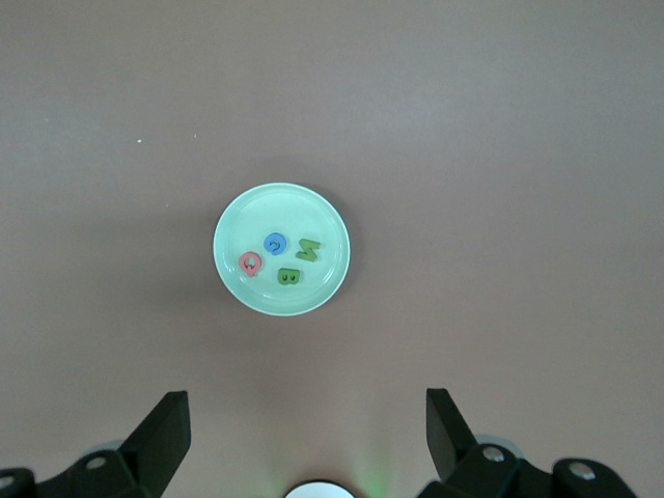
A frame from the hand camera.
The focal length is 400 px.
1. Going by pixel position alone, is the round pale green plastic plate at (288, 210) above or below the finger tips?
Above
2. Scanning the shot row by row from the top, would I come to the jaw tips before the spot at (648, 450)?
Yes
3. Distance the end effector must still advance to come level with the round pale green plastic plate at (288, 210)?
About 43.7 centimetres
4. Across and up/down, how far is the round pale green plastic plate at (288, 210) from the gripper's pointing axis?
Left 5.1 centimetres, then up 6.9 centimetres
